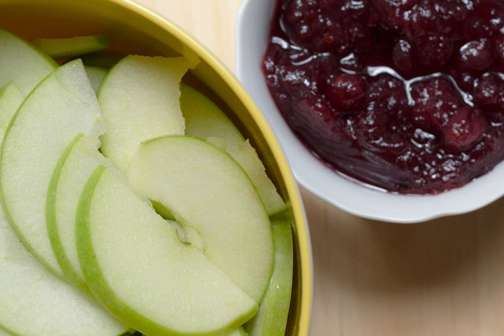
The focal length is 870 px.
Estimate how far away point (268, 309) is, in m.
0.29
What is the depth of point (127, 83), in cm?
29.2
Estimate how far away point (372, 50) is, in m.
0.33
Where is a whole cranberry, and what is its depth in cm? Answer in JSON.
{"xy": [464, 129], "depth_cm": 31.3}
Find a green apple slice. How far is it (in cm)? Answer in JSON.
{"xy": [43, 152], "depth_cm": 28.1}
